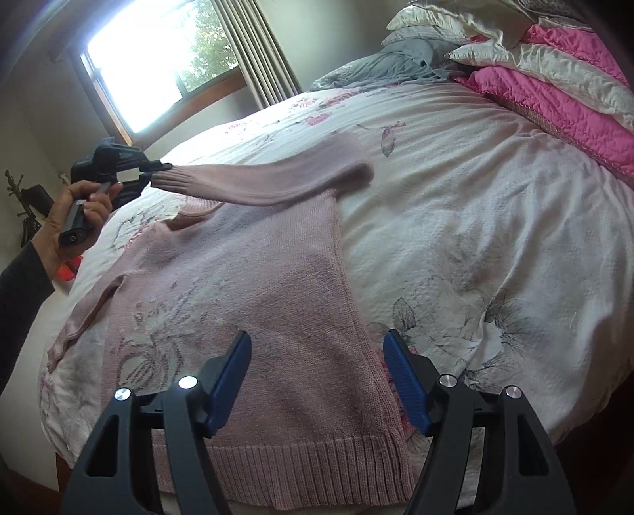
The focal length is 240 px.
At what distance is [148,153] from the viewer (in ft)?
5.405

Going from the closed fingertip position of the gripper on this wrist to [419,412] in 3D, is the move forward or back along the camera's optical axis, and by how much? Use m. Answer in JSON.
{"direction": "back", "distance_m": 0.060}

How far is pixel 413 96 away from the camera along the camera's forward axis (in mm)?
452

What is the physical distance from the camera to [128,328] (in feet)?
1.004

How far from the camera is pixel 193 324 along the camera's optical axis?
282 mm

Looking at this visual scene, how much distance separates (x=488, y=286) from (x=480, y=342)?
57 millimetres

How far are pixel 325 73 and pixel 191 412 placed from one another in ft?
6.780

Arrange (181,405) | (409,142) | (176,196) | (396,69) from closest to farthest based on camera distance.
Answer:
(181,405) → (409,142) → (176,196) → (396,69)

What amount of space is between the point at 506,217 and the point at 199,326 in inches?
15.47

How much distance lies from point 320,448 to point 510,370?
179mm

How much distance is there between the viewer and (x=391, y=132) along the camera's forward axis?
1.300 ft

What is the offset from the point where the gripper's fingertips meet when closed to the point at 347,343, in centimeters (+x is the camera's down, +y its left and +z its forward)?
(2.6, -2.5, 7.4)

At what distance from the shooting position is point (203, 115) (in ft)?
5.094

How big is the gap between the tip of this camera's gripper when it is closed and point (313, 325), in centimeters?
9.8

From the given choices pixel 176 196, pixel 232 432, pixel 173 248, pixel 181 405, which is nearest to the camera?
pixel 181 405

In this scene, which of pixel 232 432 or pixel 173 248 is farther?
pixel 173 248

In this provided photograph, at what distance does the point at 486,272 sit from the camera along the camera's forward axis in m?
0.201

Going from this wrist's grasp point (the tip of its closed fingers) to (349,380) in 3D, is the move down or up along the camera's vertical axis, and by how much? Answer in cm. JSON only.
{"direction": "down", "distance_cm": 5.5}

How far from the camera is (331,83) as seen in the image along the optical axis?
92.8 cm

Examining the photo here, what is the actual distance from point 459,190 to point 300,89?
5.755 feet

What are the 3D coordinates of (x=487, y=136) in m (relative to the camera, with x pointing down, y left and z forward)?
(-0.248, -0.316, 0.318)

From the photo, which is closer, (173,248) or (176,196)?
(173,248)

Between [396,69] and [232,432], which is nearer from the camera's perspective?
[232,432]

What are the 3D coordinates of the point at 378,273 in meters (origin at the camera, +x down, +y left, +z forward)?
(0.003, -0.061, 0.238)

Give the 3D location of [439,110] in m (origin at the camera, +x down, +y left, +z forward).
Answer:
(-0.351, -0.269, 0.401)

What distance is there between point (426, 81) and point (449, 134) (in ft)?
1.139

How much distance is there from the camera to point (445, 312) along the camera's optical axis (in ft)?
0.646
